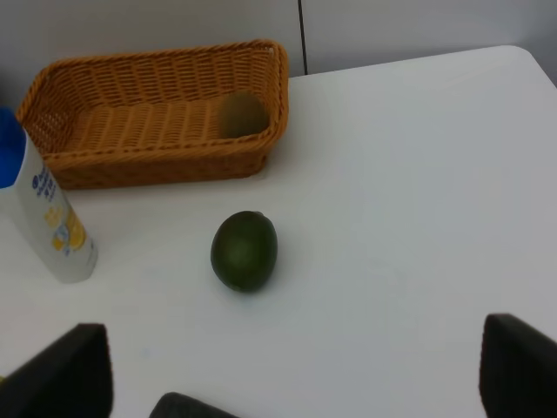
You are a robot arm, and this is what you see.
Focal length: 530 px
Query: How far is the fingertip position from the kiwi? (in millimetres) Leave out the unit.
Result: 431
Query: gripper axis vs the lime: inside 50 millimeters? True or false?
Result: False.
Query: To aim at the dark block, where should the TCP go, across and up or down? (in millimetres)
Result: 59 left, 204 down
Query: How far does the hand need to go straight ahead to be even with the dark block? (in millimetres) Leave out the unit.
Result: 202
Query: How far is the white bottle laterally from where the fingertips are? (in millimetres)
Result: 176 left
